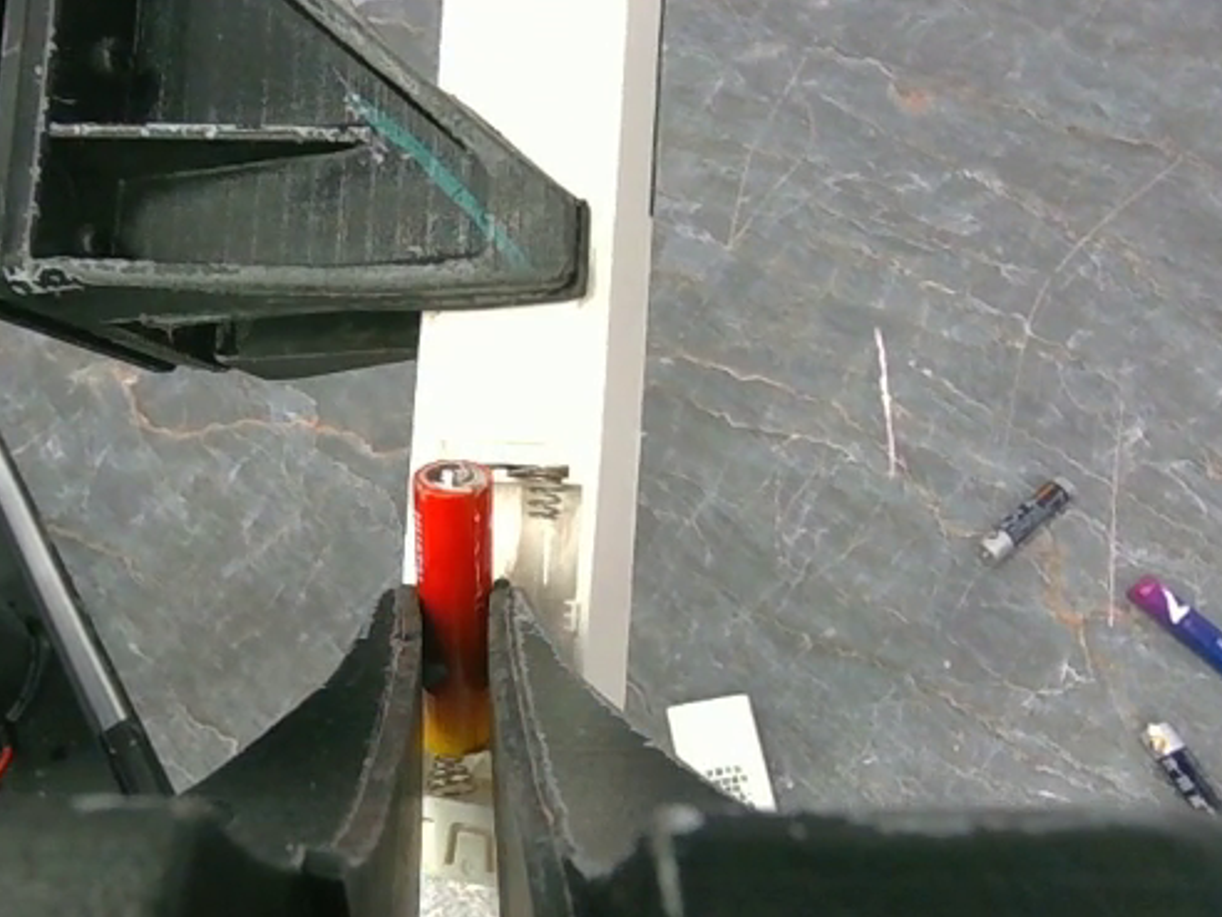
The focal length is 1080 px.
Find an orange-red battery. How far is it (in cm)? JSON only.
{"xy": [448, 485], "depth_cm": 13.9}
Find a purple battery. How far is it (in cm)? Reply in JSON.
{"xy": [1151, 595], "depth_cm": 36.4}
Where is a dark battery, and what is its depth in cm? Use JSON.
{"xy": [1049, 503], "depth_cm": 38.4}
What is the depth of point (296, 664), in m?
0.414
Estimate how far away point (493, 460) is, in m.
0.151
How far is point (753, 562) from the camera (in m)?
0.402
